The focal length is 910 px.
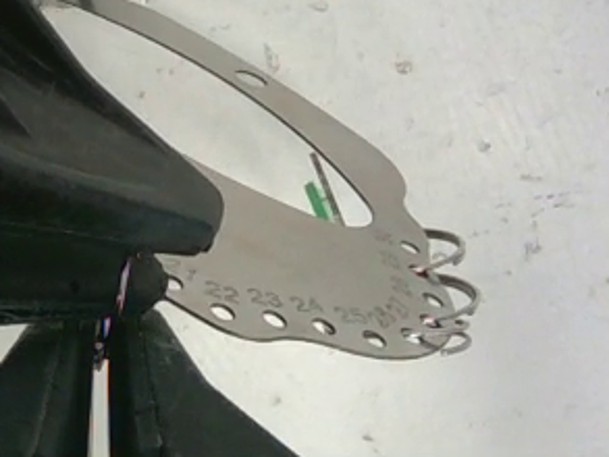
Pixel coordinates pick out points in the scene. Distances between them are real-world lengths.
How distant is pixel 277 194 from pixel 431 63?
6.9cm

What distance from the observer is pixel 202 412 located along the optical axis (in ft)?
0.304

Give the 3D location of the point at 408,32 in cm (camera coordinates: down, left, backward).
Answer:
(-6.5, -3.3, -31.0)

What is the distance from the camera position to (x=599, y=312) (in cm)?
38.1

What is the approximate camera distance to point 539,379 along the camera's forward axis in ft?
1.291

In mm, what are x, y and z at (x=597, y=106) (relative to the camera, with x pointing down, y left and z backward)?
(-42, -98, -336)

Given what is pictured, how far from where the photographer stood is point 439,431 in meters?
0.400

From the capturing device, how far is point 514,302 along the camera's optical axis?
14.66 inches

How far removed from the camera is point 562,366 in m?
0.392

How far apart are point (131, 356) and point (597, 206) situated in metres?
0.276

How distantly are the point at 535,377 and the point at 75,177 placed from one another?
1.035 feet

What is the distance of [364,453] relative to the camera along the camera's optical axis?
401 millimetres

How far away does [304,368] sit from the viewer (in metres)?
0.373

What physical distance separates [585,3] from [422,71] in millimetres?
55

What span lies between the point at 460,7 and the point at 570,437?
19.9 cm

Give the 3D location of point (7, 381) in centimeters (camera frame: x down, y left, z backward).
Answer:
(1.7, 3.3, -9.8)

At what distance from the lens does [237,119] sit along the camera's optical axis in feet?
1.034
